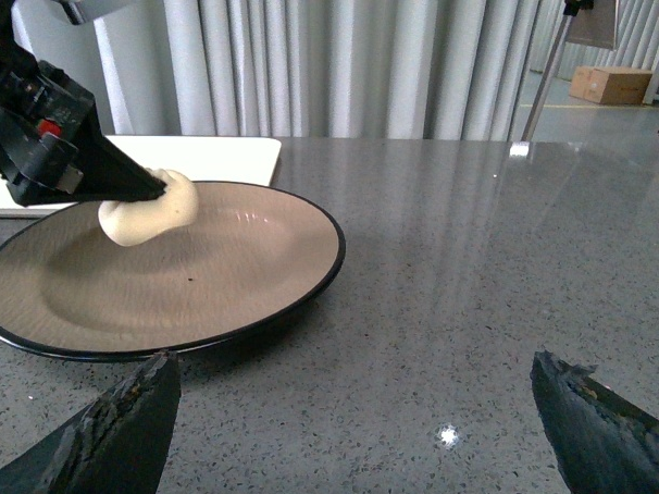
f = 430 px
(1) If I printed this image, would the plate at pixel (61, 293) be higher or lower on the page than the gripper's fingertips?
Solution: higher
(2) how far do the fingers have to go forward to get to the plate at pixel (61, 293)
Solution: 14.2 cm
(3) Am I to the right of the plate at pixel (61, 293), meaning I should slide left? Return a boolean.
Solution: true
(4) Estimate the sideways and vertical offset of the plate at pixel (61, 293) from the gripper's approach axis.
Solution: left by 16.1 cm; down by 7.6 cm
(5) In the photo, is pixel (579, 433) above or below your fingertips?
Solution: below
